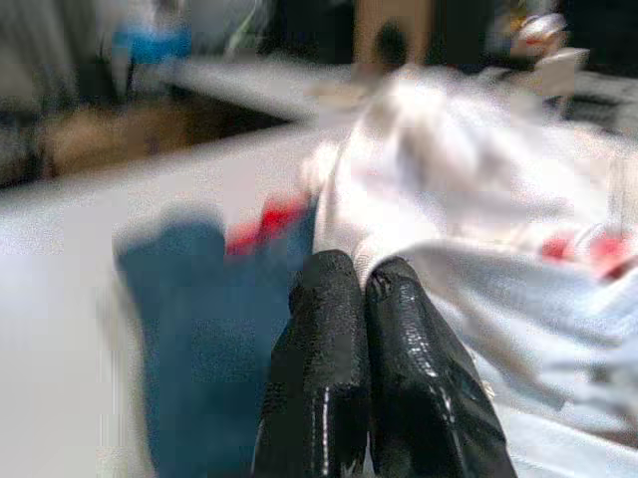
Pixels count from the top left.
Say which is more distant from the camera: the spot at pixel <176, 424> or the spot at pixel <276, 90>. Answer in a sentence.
It's the spot at pixel <276, 90>.
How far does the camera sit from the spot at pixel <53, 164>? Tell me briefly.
Depth: 37.8 inches.
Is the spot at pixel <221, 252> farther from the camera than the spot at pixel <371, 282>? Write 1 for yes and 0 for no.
1
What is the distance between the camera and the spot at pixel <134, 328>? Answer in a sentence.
The camera is 11.5 inches from the spot at pixel <134, 328>.
